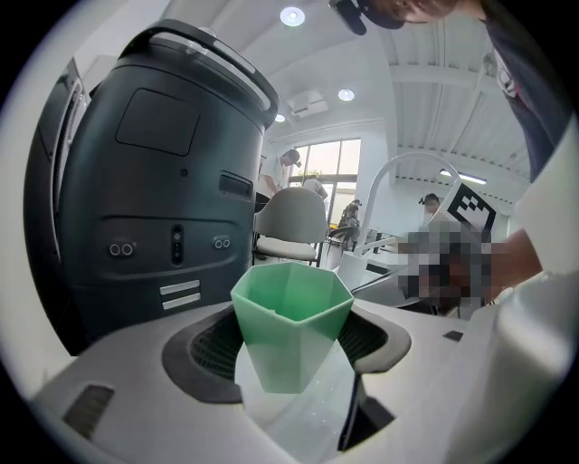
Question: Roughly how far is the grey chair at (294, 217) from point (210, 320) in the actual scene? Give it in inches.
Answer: It comes to 24.2 inches.

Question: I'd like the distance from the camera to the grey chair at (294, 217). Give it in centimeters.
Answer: It's roughly 66.4 centimeters from the lens.

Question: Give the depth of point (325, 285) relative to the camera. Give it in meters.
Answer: That's 0.110 meters.

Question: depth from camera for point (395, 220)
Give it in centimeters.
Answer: Roughly 377.0 centimeters.

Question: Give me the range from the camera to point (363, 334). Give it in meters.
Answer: Somewhere near 0.070 meters.

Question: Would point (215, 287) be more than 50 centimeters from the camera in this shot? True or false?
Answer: false

